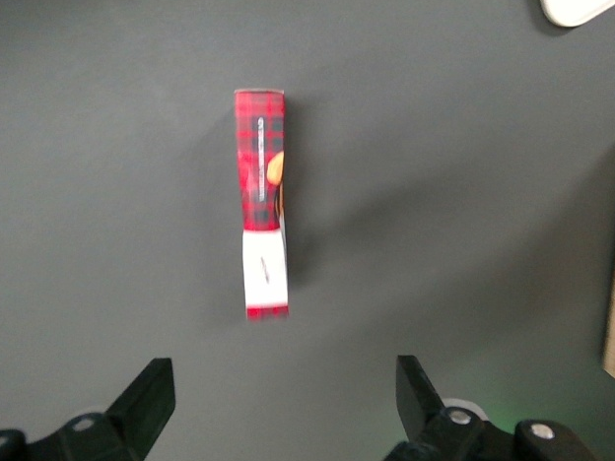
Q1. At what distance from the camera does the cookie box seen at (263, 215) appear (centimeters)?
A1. approximately 33.8 cm

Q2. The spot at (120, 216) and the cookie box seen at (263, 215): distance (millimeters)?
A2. approximately 189 mm

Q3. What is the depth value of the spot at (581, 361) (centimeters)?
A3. approximately 55.1 cm

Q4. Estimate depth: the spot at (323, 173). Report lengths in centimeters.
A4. approximately 43.4 cm

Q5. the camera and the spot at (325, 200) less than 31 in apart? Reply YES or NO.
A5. YES

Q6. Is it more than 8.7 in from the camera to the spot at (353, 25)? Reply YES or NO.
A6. YES

